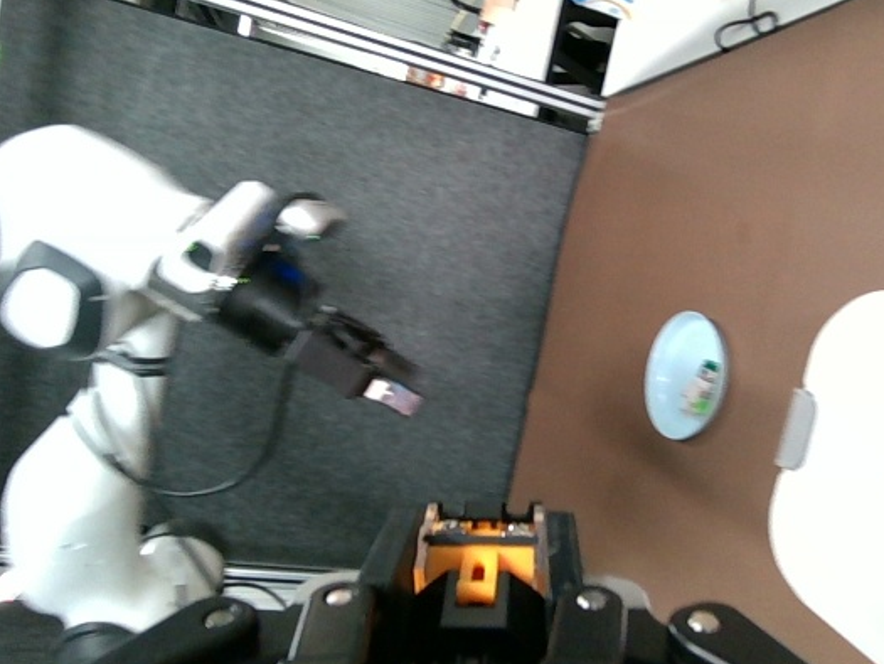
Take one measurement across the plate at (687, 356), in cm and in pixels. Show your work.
Real span ~ 18.1 cm
Edge pixels: (686, 312), (686, 437)
Span in the image = 437 - 312 = 125 px
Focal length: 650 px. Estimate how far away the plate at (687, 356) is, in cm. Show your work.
Distance from the camera = focal length * real span / span in the image = 650 * 18.1 / 125 = 94.1 cm
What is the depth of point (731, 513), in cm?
80.5
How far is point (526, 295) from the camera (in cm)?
156.7
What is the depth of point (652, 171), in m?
1.19
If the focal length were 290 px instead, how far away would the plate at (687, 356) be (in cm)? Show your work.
Distance from the camera = focal length * real span / span in the image = 290 * 18.1 / 125 = 42.0 cm
